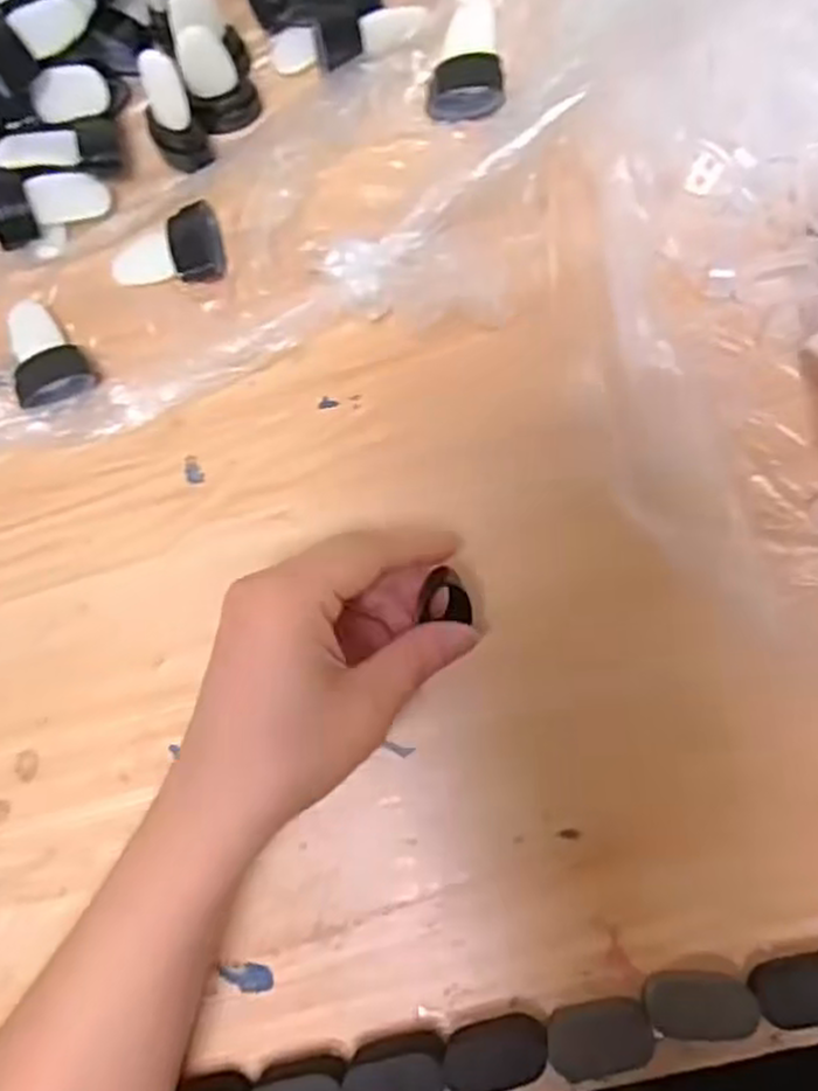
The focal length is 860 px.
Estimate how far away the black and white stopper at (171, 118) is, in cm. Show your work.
Opposite edges: (140, 52), (195, 172)
Real size ≈ 5.6 cm
Size in the image = √((195 − 140)² + (172 − 52)²) = 132 px
Depth = focal length × real size / size in the image = 860 × 5.6 / 132 = 36.5 cm
